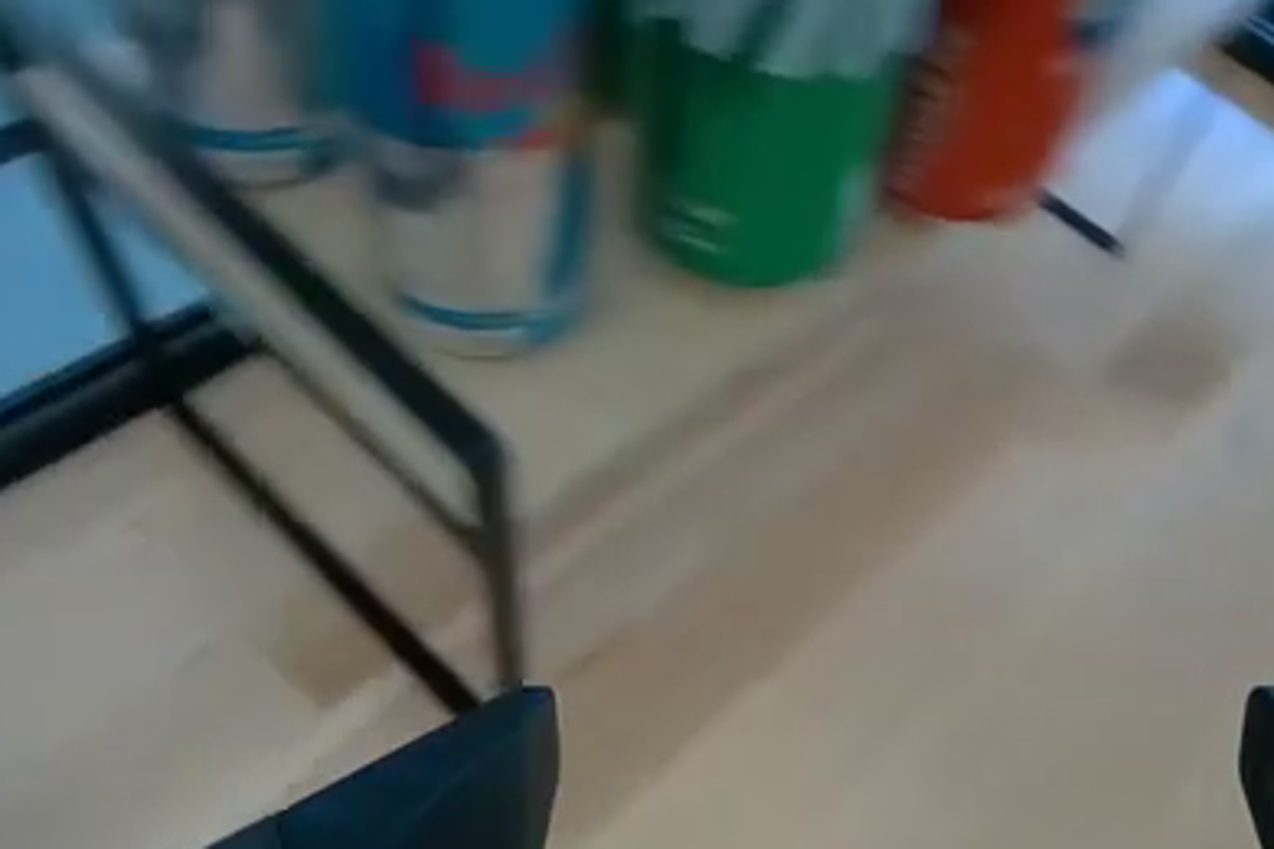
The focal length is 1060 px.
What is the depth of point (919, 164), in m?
0.300
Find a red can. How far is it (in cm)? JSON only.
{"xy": [968, 96], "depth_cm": 28.0}
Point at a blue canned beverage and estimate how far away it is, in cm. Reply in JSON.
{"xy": [462, 63], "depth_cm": 19.6}
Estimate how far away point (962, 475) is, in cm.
46.0
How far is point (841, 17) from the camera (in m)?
0.221
